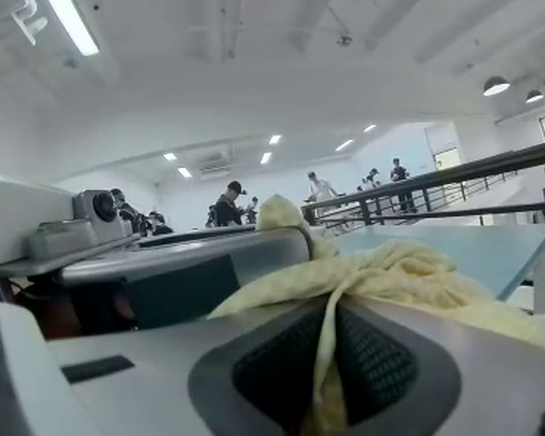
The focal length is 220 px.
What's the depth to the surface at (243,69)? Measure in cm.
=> Approx. 297.2 cm.
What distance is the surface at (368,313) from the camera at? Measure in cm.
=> Approx. 8.3 cm.
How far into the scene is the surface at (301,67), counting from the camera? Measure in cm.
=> Approx. 315.8 cm.
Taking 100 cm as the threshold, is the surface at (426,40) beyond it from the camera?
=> Yes.
